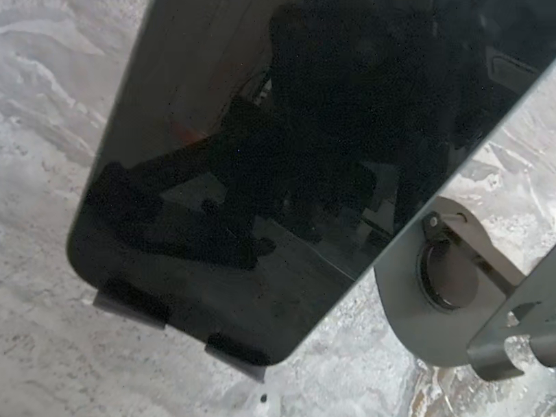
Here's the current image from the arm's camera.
Q: The surface at (536, 1) — depth?
A: 0.081 m
Q: What's the distance from my viewpoint to the surface at (406, 326)?
A: 0.208 m
Q: What depth does the camera see the surface at (317, 109) at?
A: 0.099 m
Q: Tell me which of the surface at (399, 333) and the surface at (152, 72) is more distant from the lens.
A: the surface at (399, 333)
Q: If I'm looking through this camera, how far away is the surface at (45, 97)?
A: 0.189 m
